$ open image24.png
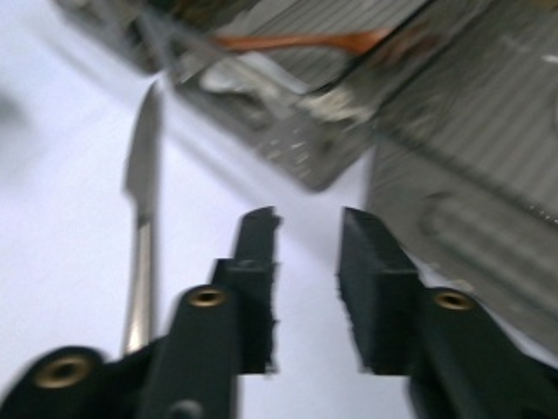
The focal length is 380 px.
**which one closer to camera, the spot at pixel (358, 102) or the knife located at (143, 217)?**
The spot at pixel (358, 102)

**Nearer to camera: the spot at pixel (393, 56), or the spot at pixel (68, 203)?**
The spot at pixel (393, 56)

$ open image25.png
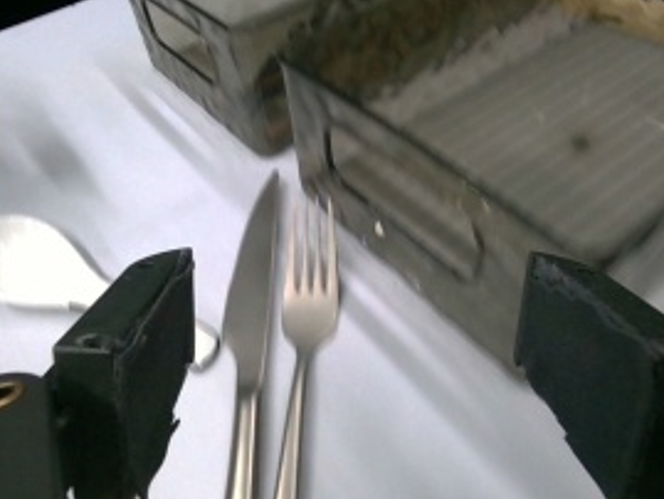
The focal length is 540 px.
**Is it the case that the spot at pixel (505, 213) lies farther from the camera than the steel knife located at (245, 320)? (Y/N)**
N

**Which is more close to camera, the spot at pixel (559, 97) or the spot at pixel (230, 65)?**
The spot at pixel (230, 65)

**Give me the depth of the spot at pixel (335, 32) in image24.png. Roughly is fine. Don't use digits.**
Thirty centimetres

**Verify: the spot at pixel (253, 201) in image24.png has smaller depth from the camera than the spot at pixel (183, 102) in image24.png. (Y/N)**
Y

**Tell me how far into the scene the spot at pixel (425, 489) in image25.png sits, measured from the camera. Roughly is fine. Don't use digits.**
Eighteen centimetres

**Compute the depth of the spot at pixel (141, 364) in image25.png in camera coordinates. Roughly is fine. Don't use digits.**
Seven centimetres

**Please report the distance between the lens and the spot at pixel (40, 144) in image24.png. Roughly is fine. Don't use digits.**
Twenty-seven centimetres

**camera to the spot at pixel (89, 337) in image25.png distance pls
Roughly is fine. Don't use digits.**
Seven centimetres

